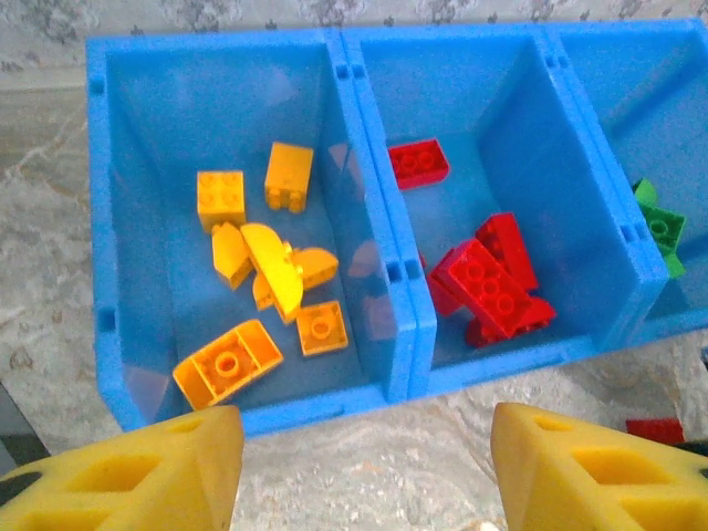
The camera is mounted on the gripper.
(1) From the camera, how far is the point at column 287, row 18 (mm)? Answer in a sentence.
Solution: The distance between the lens and the point at column 287, row 18 is 397 mm.
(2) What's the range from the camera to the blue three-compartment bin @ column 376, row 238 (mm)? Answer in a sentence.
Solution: The blue three-compartment bin @ column 376, row 238 sits 237 mm from the camera.
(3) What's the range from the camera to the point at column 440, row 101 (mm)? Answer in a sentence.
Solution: Along the camera's viewing axis, the point at column 440, row 101 is 356 mm out.
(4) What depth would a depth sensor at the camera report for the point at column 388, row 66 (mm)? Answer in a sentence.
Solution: The point at column 388, row 66 lies at roughly 309 mm from the camera.
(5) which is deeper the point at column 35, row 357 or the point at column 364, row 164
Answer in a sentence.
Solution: Of the point at column 35, row 357 and the point at column 364, row 164, the one sitting further away is the point at column 35, row 357.
